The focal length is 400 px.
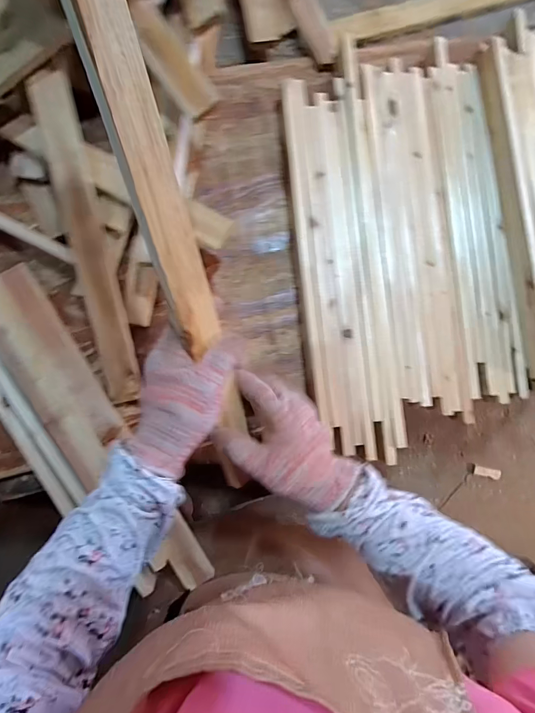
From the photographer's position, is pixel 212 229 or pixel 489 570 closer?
pixel 489 570

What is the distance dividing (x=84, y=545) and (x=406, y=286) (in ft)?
1.605

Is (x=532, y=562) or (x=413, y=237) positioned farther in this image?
(x=532, y=562)

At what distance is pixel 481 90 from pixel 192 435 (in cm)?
64.3

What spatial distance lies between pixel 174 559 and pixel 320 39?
0.769 m

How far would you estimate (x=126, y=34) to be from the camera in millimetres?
270

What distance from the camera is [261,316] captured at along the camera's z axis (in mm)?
574

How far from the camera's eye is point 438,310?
56.7 centimetres

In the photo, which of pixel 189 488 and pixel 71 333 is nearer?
pixel 71 333

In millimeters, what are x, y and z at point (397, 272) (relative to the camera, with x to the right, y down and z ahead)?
(184, -118, 561)

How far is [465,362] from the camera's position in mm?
566

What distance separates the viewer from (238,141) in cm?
57.0

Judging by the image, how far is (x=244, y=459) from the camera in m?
0.374

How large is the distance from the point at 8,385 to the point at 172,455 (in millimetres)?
279

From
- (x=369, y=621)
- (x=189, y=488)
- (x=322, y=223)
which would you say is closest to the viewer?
(x=369, y=621)

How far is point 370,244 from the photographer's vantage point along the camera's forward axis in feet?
1.833

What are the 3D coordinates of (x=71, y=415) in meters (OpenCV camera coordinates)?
(-0.241, 0.073, 0.489)

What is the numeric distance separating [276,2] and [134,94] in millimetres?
457

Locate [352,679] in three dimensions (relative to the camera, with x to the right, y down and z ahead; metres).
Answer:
(0.045, 0.174, 0.214)

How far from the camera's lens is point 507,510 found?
4.315 feet

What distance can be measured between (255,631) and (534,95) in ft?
2.589

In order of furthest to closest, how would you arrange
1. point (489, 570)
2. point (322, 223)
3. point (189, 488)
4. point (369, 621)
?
point (189, 488) → point (322, 223) → point (489, 570) → point (369, 621)

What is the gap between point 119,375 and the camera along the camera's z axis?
0.520 metres
